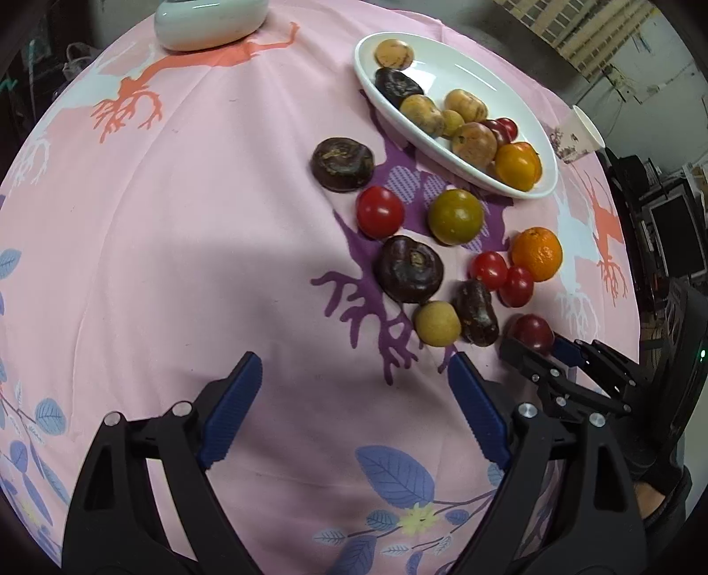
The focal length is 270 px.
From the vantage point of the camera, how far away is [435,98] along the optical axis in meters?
0.235

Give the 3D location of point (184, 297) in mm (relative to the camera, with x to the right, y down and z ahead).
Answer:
(-96, 9, 133)

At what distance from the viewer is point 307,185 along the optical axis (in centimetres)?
16.6

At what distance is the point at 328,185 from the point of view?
0.550 feet

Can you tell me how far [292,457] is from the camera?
12.9cm

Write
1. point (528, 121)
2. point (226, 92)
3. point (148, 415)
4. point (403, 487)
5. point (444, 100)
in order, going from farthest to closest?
point (528, 121), point (444, 100), point (226, 92), point (403, 487), point (148, 415)

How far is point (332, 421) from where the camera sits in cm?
14.1

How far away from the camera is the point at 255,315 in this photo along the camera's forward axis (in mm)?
144

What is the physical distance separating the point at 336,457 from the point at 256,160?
195 millimetres

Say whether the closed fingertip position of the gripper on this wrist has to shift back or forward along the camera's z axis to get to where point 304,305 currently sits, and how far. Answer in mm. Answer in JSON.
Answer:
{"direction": "forward", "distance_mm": 22}

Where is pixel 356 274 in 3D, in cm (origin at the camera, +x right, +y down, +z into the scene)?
(0.1, -0.4, 15.8)

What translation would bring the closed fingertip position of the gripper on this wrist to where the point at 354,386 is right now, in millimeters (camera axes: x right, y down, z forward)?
(0, 26, 18)

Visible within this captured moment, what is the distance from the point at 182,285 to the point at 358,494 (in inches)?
6.49

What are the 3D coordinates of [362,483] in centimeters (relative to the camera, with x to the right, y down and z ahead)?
(0.5, 12.4, 13.4)

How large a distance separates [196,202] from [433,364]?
0.182m

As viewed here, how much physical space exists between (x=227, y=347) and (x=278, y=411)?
0.045 metres

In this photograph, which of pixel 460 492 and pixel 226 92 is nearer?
pixel 460 492

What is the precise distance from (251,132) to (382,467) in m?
0.244

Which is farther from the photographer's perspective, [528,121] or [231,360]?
[528,121]

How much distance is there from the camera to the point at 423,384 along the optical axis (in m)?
0.158

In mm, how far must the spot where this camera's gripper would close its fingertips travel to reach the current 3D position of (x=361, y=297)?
39

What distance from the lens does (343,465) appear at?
0.134 meters

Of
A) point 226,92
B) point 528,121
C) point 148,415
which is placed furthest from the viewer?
point 528,121

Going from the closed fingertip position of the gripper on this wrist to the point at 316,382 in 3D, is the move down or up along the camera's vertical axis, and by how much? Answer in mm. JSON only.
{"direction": "down", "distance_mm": 22}

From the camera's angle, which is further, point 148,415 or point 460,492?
point 460,492

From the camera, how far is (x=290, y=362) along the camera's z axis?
14.3 cm

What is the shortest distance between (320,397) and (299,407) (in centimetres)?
1.3
